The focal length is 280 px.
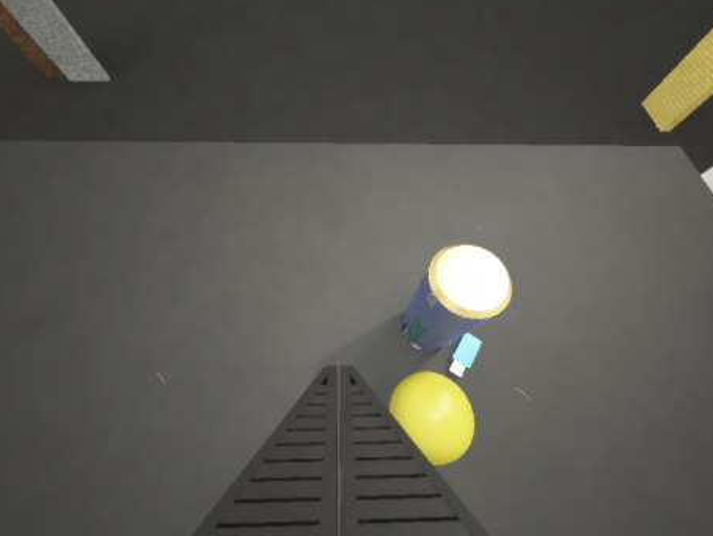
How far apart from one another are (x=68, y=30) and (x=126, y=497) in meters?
2.49

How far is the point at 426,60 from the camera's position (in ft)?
6.12

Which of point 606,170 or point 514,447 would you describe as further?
point 606,170

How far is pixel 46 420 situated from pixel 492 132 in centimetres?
189.2

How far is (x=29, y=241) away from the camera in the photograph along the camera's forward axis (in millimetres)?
344

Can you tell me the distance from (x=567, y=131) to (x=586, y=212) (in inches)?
64.06

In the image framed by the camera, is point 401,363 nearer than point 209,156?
Yes

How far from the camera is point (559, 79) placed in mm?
1771

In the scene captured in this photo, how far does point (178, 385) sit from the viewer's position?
0.28 metres

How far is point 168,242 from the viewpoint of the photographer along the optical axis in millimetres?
345

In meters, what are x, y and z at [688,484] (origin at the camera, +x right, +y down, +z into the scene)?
(0.275, 0.180, 0.250)

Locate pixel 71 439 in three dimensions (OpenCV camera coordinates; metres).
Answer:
(-0.265, 0.158, 0.255)

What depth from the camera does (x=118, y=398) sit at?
0.884 feet

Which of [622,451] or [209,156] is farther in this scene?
[209,156]

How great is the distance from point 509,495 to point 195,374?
0.30m

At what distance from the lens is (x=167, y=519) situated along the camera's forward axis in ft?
0.76

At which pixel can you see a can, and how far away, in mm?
(456, 296), 176 mm

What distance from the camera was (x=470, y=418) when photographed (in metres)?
0.22

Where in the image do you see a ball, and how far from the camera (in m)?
(434, 415), 0.209 m

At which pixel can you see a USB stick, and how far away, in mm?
[464, 354], 285 mm
